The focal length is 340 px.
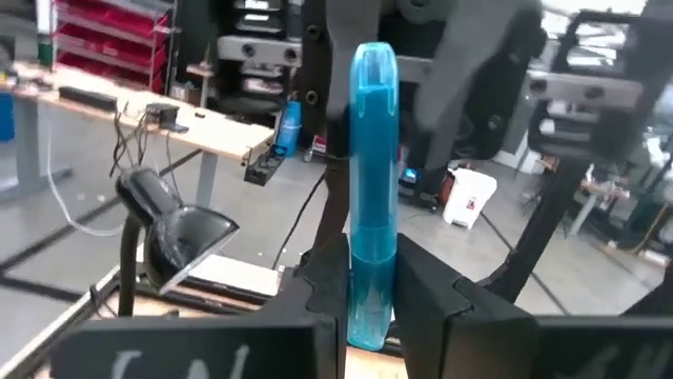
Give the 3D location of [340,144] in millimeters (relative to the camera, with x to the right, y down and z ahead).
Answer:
(0, -15, 106)

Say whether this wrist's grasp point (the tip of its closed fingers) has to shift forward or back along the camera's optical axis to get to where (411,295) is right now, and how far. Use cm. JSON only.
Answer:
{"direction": "back", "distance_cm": 3.2}

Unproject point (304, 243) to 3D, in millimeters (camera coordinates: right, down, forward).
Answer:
(-272, 398, 2657)

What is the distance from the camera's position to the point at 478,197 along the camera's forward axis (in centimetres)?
372.0

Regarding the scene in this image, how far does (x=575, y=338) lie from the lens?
36 millimetres

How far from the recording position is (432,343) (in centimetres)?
6.7

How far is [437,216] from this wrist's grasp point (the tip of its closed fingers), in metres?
3.995

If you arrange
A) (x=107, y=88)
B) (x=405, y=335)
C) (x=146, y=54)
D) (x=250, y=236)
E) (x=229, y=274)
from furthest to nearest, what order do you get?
1. (x=146, y=54)
2. (x=250, y=236)
3. (x=107, y=88)
4. (x=229, y=274)
5. (x=405, y=335)

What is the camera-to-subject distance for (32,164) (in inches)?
87.99

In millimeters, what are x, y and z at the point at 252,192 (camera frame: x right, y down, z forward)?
(-812, -4, 3204)

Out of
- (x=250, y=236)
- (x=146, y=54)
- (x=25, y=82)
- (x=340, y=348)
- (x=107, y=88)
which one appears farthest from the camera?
(x=146, y=54)

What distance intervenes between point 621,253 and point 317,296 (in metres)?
5.992

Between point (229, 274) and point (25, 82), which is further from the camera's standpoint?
point (25, 82)

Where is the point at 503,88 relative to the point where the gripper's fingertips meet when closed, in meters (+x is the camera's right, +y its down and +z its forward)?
(0.049, -0.057, 0.013)

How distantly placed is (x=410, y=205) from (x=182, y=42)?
3.457m

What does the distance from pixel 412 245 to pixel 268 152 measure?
7.345ft

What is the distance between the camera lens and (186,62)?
429.9 cm

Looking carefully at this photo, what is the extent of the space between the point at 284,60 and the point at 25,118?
2.775 meters

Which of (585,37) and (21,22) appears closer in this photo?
(585,37)

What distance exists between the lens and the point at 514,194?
5.105 m

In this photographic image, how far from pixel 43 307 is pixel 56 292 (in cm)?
10.8

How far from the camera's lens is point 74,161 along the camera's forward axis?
2780 millimetres

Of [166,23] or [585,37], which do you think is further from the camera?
[166,23]

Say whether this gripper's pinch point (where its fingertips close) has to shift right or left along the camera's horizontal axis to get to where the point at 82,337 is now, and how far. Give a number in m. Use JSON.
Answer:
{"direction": "left", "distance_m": 0.037}

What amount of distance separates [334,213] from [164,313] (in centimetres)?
38.0

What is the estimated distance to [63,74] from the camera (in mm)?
2041

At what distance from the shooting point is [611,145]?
14.0cm
